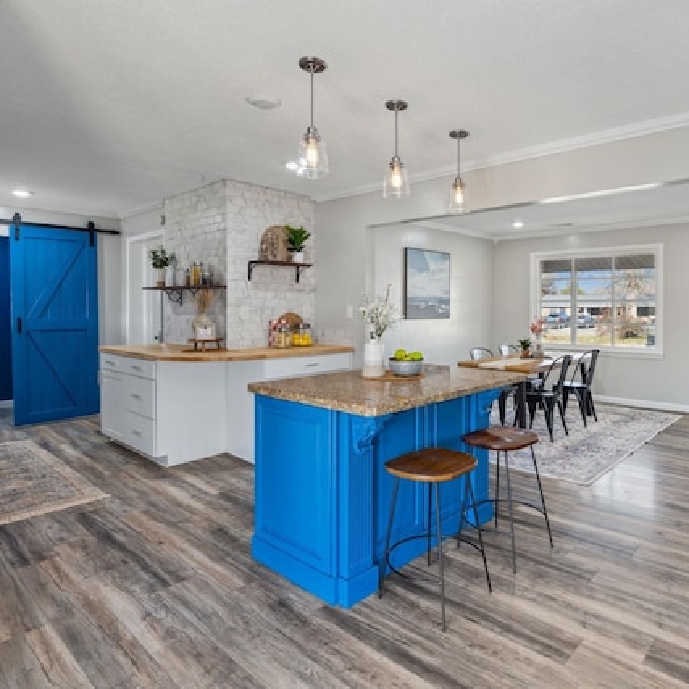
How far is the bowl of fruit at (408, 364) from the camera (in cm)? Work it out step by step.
Endpoints: (388, 362), (423, 362)
Physical span ≈ 19.6 cm
Span in the image = 423 - 388 = 35 px
Focal length ≈ 530 px
Distance = focal length × physical span / span in the image = 530 × 19.6 / 35 = 296.8 cm
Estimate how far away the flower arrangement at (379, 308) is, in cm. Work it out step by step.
Endpoints: (390, 284), (366, 339)
Physical span ≈ 32.2 cm
Span in the image = √((390 - 366)² + (339 - 284)²) = 60 px
Distance = focal length × physical span / span in the image = 530 × 32.2 / 60 = 284.4 cm
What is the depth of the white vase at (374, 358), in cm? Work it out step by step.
Endpoints: (373, 339), (373, 378)
Physical span ≈ 21.4 cm
Span in the image = 378 - 339 = 39 px
Distance = focal length × physical span / span in the image = 530 × 21.4 / 39 = 290.8 cm
